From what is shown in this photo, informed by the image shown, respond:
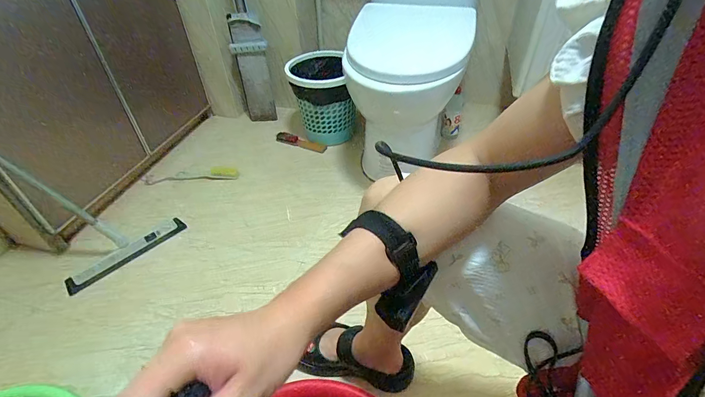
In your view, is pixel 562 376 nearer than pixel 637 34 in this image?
No

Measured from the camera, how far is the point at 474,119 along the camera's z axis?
1.341m

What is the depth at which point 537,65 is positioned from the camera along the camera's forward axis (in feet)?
3.039

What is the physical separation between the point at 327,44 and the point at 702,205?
71.30 inches

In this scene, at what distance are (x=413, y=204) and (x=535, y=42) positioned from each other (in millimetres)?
834

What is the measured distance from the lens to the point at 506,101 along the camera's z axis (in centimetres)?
140.0

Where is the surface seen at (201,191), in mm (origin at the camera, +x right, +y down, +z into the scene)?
(-489, -22, 1131)

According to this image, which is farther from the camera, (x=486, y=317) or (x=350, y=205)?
(x=350, y=205)

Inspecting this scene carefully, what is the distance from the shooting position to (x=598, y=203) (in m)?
0.265

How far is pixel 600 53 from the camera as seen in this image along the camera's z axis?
21.9 cm

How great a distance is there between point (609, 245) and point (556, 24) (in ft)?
2.813

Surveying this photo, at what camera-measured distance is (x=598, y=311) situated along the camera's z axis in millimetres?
270

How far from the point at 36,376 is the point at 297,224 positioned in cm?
65.0

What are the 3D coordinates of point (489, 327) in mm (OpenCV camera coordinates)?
(152, 143, 386)

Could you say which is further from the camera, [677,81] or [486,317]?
[486,317]

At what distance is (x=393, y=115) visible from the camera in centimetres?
112.4

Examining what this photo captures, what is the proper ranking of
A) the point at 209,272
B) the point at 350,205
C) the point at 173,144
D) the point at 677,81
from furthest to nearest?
the point at 173,144 → the point at 350,205 → the point at 209,272 → the point at 677,81

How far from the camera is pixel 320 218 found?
104.5cm

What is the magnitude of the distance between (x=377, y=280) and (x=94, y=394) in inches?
29.45

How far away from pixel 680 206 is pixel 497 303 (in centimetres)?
20.1

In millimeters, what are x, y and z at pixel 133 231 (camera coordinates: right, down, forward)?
(-611, 92, 976)

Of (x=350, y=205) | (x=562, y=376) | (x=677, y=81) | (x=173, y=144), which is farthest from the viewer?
(x=173, y=144)

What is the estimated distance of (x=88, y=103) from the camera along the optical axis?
1.011m
